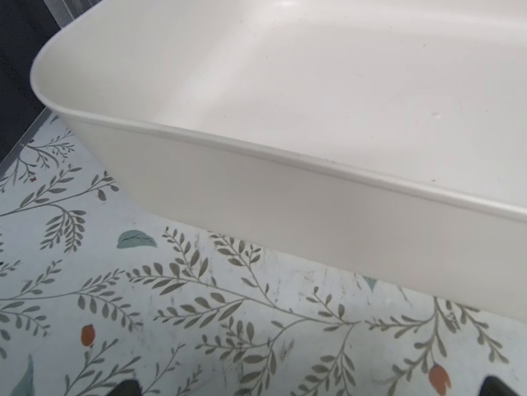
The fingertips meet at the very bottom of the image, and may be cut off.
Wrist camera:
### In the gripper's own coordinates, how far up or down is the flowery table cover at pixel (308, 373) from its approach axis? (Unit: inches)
1.3 inches down

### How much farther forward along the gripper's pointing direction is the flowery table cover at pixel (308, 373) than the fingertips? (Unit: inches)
About 1.3 inches

